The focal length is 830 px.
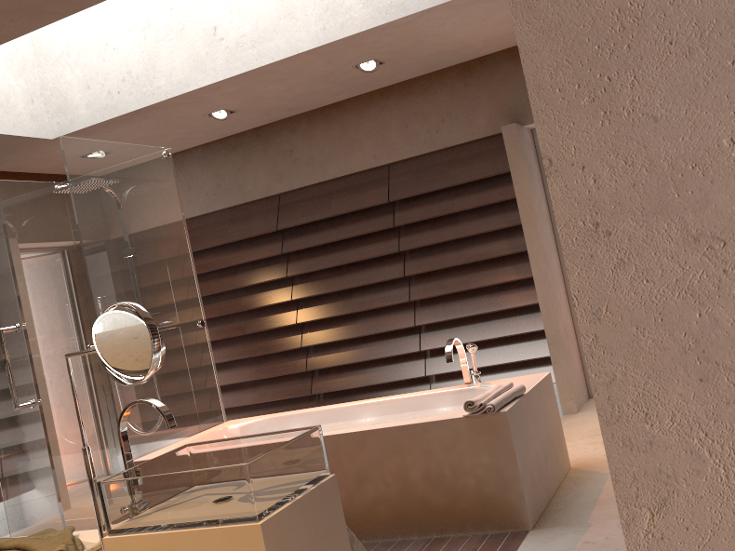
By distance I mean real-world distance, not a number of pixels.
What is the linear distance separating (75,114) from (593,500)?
394 cm

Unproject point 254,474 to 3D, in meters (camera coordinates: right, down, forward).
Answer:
(-0.24, 0.42, 1.74)

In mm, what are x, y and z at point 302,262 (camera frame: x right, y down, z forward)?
(-510, -107, 6526)

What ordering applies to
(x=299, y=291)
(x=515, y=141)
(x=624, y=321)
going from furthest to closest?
(x=299, y=291) > (x=515, y=141) > (x=624, y=321)

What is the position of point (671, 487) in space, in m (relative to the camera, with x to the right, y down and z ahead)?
(0.36, 0.25, 0.97)

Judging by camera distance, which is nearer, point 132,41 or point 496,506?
point 496,506

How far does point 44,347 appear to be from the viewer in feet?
16.5

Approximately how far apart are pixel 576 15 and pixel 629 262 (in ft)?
0.99

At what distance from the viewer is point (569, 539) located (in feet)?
10.5

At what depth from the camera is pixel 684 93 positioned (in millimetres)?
929

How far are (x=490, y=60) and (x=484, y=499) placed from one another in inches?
135

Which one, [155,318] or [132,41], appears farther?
[132,41]

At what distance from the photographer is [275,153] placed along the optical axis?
659 cm

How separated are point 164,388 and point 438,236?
2355 millimetres

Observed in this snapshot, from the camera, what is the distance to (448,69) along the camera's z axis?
235 inches

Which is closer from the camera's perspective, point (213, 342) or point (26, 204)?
point (26, 204)

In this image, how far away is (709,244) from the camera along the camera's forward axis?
93cm

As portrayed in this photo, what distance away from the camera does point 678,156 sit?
36.9 inches

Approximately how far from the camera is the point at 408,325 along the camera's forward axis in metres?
6.15

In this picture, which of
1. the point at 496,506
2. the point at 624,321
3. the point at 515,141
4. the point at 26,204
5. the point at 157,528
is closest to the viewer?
the point at 624,321

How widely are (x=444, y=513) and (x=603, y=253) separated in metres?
2.77

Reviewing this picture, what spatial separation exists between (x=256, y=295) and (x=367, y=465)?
3.25 meters

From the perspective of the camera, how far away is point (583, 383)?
5883 mm
